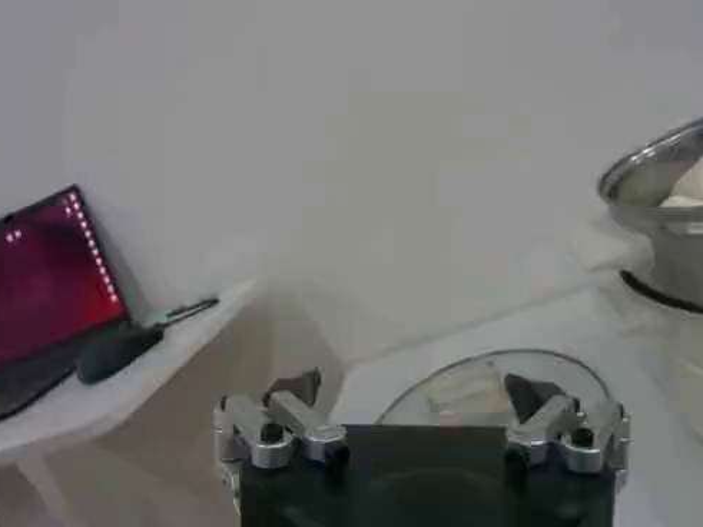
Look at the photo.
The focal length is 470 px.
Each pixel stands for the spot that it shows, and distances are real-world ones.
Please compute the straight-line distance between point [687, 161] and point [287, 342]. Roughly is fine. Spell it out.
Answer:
sixty-four centimetres
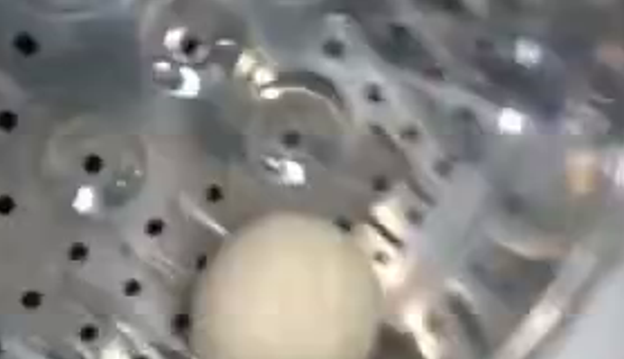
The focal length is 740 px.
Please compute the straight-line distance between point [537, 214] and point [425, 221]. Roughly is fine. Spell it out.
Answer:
five centimetres
